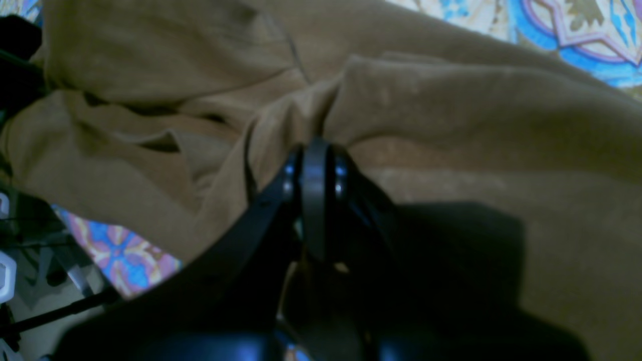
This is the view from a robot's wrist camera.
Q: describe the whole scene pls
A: A brown piece of fabric lies bunched up and wrinkled on a surface with a colorful ornate pattern. Dark, blurry gripper parts reach in from the bottom and meet the fabric near the middle. Some dark thin-framed objects are partly visible at the left edge.
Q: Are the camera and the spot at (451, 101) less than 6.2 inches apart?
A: Yes.
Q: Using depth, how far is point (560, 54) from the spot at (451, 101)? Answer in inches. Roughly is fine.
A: 2
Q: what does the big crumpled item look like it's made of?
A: soft fabric
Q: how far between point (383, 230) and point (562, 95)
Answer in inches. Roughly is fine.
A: 3
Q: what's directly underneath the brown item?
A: a colorful patterned surface
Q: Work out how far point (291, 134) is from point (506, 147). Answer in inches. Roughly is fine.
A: 3
